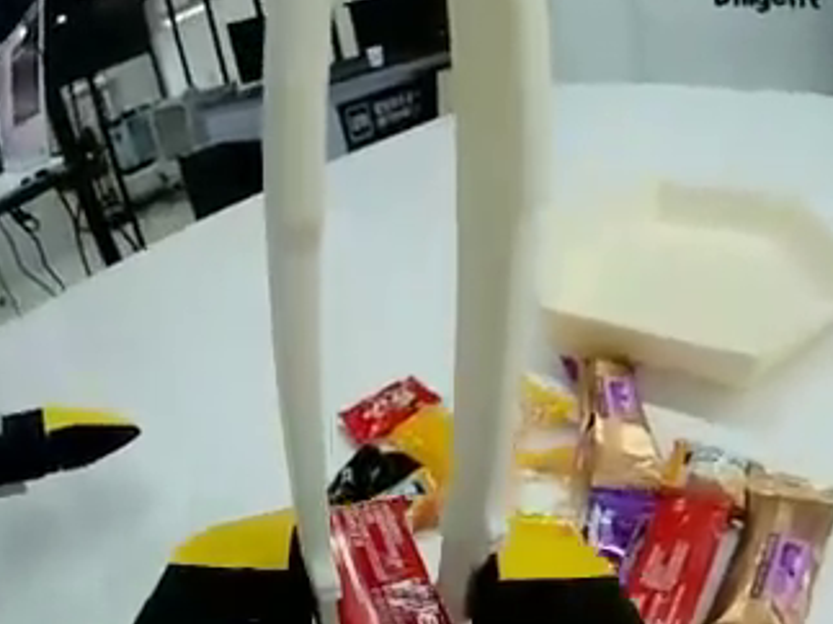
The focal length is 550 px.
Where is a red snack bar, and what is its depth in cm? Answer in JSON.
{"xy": [364, 421], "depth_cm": 25.5}
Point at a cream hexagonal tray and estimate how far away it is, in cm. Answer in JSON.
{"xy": [707, 284], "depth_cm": 29.5}
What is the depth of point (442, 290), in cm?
37.7
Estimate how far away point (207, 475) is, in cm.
25.4
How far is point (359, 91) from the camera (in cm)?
222.0
